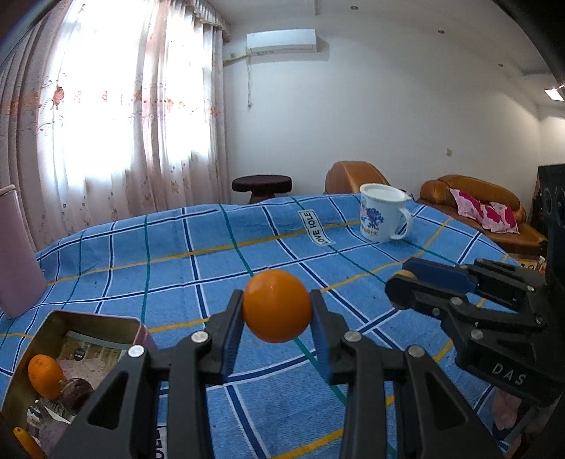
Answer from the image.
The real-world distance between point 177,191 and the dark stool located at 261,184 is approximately 0.78 meters.
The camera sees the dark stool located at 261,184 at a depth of 1.99 meters.
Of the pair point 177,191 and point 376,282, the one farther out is point 177,191.
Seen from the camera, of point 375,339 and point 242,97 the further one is point 242,97.
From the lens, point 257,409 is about 0.13 meters away.
